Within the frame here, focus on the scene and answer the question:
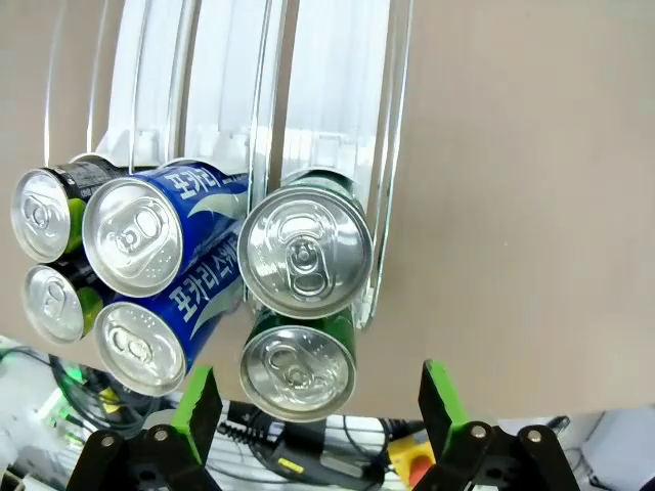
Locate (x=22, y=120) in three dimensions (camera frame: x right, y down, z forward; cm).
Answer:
(-30.0, -13.3, 25.8)

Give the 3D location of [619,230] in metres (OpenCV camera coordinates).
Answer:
(0.270, -0.023, 0.269)

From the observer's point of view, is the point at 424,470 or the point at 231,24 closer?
the point at 231,24

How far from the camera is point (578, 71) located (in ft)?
0.757

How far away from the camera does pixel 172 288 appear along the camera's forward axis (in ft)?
0.550

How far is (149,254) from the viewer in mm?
140

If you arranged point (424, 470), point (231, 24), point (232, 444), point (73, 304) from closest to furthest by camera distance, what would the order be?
point (73, 304)
point (231, 24)
point (424, 470)
point (232, 444)

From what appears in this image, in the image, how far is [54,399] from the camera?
480 millimetres

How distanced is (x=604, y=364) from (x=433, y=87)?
33.3cm

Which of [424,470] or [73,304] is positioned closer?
[73,304]

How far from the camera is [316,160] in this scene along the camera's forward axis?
25.9 cm

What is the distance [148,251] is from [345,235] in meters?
0.080

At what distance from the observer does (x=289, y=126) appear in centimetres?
25.2

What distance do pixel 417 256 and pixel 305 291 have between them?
0.163m

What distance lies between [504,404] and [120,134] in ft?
1.407

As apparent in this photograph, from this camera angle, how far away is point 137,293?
0.145 m

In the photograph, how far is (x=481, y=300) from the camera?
0.961 ft

